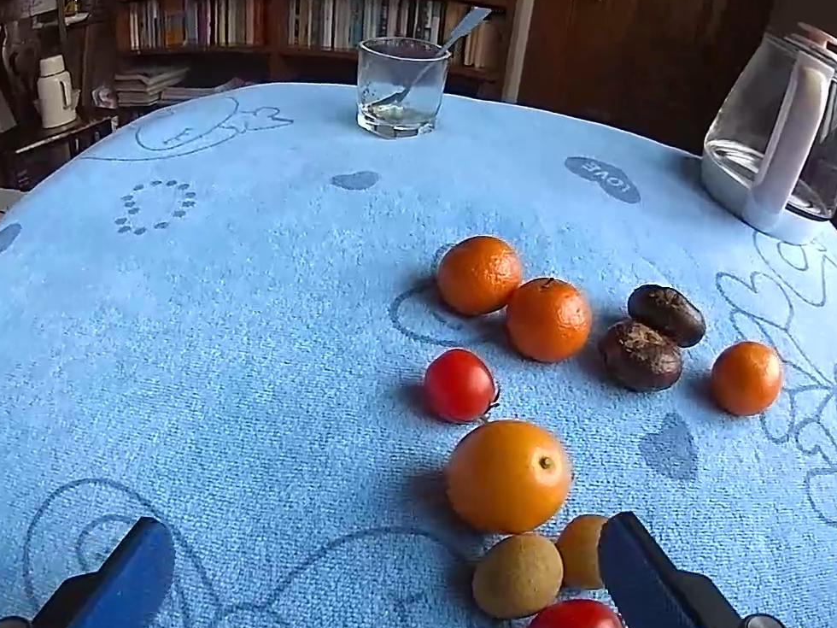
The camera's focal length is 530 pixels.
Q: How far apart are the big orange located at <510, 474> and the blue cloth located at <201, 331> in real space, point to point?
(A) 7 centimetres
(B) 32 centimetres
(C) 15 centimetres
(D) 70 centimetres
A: C
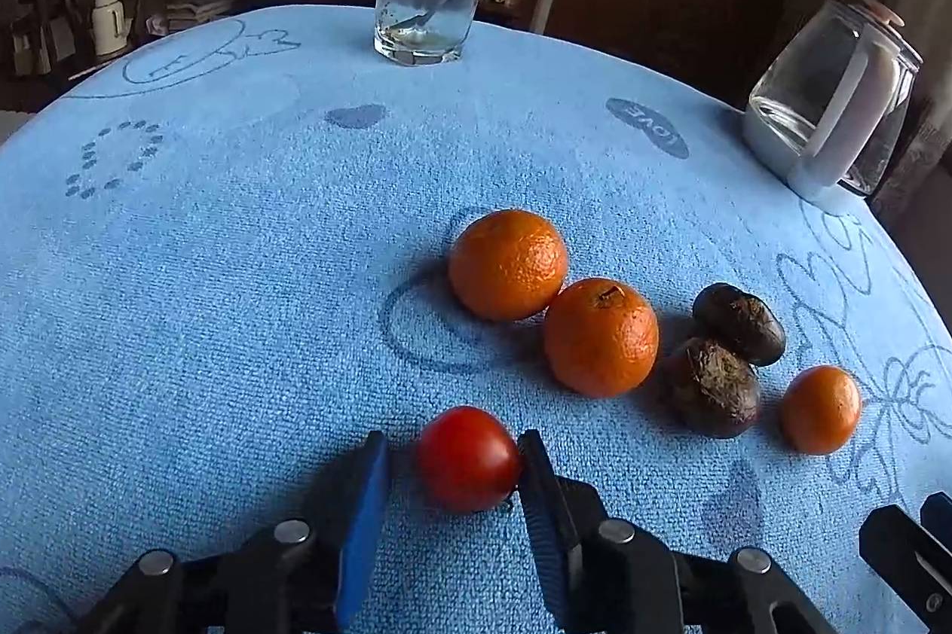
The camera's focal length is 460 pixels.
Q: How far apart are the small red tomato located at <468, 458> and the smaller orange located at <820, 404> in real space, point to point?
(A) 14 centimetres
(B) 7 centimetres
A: A
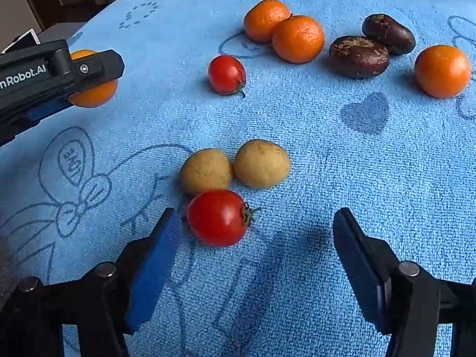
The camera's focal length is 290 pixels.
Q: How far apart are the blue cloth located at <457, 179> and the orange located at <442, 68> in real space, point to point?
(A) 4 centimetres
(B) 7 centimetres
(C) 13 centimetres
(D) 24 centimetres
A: B
